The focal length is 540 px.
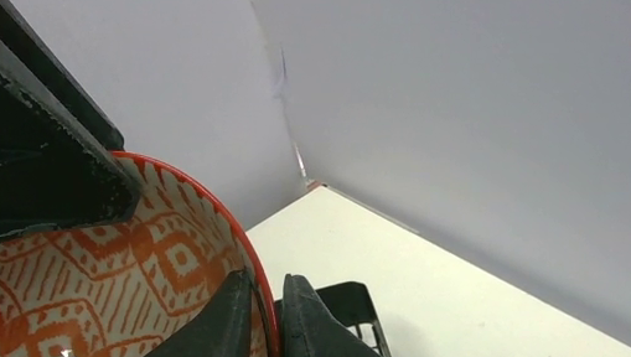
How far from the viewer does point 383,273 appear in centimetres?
55.4

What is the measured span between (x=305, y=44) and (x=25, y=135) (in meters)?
0.512

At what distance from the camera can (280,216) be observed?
27.22 inches

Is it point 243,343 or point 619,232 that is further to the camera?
point 619,232

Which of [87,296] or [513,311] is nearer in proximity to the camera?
[87,296]

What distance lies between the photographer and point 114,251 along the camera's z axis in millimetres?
175

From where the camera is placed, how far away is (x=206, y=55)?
635 mm

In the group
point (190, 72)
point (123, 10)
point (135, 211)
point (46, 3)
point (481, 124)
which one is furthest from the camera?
point (190, 72)

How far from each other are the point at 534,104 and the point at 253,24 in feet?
1.222

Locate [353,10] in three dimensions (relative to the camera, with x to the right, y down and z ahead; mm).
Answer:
(34, -153, 509)

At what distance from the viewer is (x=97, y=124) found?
0.154 metres

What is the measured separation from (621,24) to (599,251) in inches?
6.80

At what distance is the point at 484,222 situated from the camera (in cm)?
50.8

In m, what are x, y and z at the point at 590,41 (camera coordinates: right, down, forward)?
(0.165, -0.082, 0.343)

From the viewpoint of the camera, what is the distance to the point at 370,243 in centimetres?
60.2

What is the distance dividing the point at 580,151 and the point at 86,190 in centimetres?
34.9

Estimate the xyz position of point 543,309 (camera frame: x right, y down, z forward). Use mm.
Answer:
(196, 113, 469)

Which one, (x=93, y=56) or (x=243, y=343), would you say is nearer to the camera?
(x=243, y=343)

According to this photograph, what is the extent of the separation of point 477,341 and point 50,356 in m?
0.371

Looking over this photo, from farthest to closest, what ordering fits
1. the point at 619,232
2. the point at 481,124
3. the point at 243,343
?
the point at 481,124 → the point at 619,232 → the point at 243,343

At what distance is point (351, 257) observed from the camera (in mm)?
590

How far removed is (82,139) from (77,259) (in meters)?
0.067

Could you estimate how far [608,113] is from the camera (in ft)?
1.167
